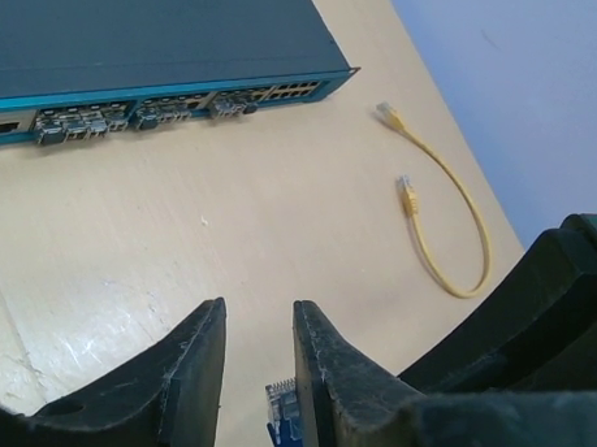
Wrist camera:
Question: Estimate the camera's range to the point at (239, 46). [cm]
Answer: 38.3

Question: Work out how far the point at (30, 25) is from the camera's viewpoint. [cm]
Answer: 27.3

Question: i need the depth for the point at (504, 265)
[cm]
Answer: 61.5

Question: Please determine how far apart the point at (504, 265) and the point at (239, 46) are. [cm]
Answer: 41.3

